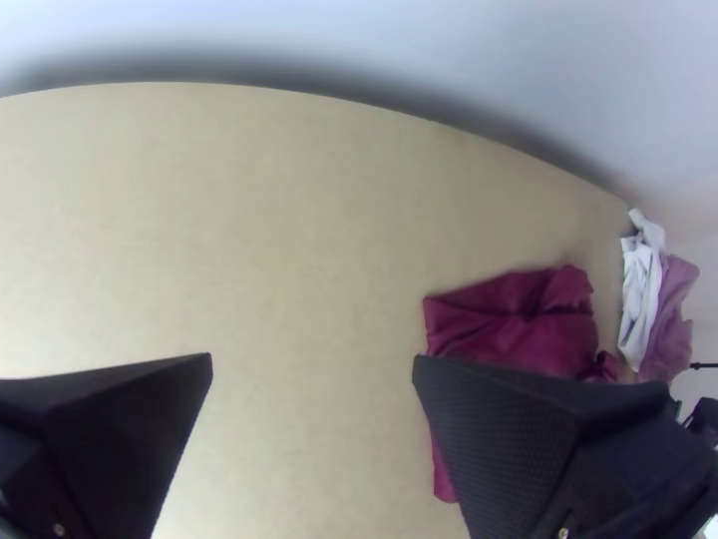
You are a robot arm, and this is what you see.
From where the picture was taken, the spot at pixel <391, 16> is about 30.8 cm away.
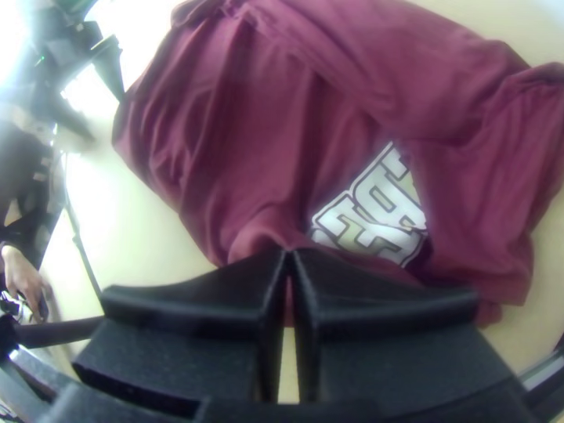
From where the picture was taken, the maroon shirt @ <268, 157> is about 25.3 cm away.
